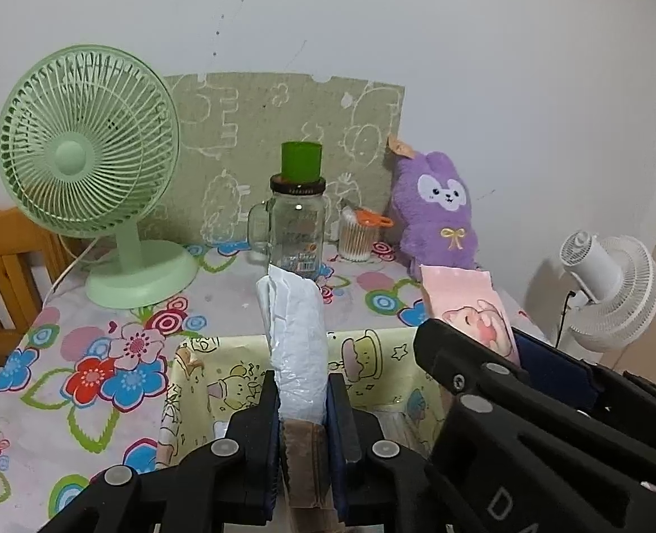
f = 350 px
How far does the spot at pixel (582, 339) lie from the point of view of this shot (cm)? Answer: It's 61.9 cm away.
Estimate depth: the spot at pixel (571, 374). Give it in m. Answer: That's 0.101 m.
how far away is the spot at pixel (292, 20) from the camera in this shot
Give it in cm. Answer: Roughly 42.2 cm from the viewpoint.
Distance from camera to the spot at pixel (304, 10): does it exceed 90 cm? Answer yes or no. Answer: No
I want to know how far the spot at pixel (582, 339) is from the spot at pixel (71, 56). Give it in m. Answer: My estimate is 0.975 m.
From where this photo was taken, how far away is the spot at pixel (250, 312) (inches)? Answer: 16.1 in from the camera.
